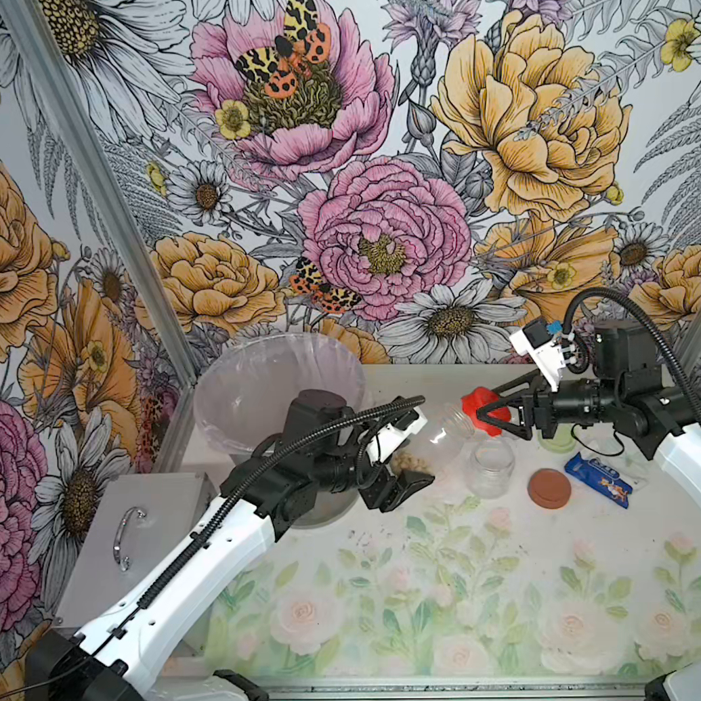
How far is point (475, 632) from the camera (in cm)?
85.0
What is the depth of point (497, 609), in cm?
87.7
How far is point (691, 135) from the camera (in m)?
0.874
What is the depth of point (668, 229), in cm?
100.6
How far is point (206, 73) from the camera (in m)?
0.801
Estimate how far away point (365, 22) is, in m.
0.758
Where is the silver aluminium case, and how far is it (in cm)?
(132, 515), 77.7 cm
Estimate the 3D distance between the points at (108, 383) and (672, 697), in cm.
102.8
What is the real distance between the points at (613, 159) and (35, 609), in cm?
118.2
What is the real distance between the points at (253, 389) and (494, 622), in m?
0.567
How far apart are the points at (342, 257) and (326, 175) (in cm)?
16.7
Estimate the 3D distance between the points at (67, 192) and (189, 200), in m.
0.191
